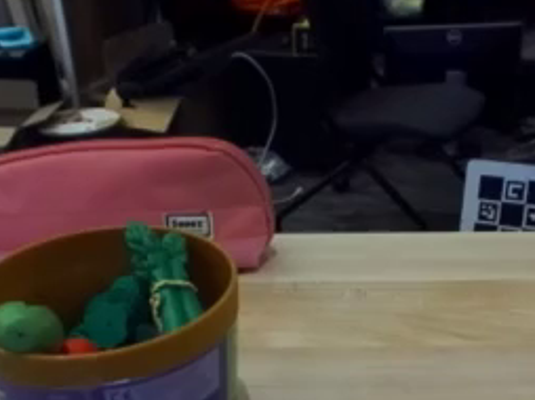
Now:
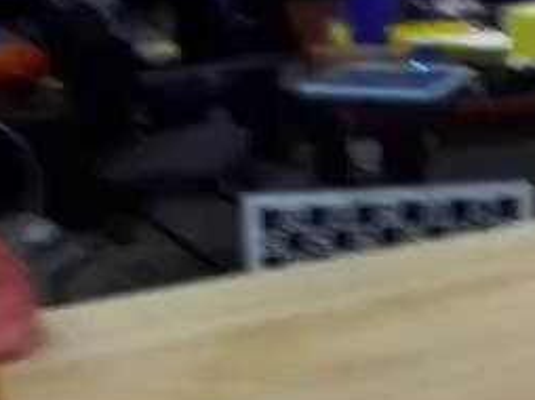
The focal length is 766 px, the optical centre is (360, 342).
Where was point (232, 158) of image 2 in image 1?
[462, 122]
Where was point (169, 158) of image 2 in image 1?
[399, 113]
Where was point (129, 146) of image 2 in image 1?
[364, 95]
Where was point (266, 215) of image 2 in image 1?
[486, 183]
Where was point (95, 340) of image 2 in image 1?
[318, 269]
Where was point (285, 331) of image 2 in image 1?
[497, 294]
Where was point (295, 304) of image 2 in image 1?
[512, 269]
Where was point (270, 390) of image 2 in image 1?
[474, 347]
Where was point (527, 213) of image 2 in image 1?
out of view
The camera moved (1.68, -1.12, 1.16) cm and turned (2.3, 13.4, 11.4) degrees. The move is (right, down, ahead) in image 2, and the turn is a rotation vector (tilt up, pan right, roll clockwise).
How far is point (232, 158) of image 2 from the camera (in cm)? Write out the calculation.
In image 1: (462, 122)
Lens distortion: small
With the camera's turn undone = (462, 122) rotated by (-2.3, -13.4, -11.4) degrees = (241, 156)
Disparity in x = 241 - 232 = 9 px, too small to triangulate
Depth ≈ 239.4 cm
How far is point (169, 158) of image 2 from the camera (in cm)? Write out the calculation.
In image 1: (399, 113)
Lens distortion: small
With the camera's turn undone = (399, 113) rotated by (-2.3, -13.4, -11.4) degrees = (176, 156)
Disparity in x = 176 - 169 = 7 px, too small to triangulate
Depth ≈ 241.3 cm
